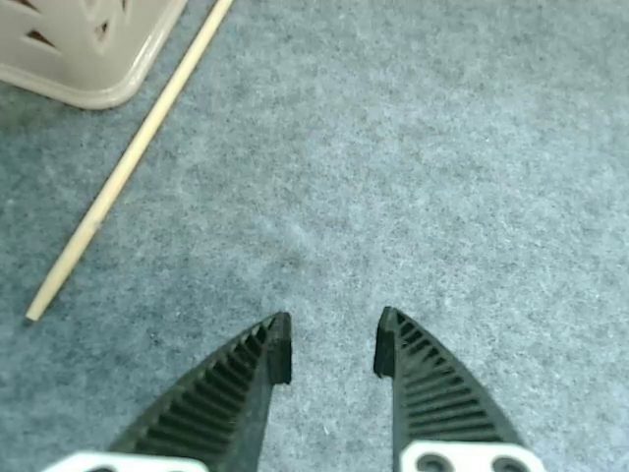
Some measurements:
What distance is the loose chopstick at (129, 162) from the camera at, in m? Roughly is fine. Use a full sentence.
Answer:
The depth of the loose chopstick at (129, 162) is 0.17 m.
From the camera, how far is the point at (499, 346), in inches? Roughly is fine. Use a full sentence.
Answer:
The depth of the point at (499, 346) is 7 in.
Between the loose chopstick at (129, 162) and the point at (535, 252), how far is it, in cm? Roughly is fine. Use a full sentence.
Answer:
The actual distance between the point at (535, 252) and the loose chopstick at (129, 162) is close to 17 cm.
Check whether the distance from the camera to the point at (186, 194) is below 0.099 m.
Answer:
no
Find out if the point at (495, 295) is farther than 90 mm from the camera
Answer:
yes
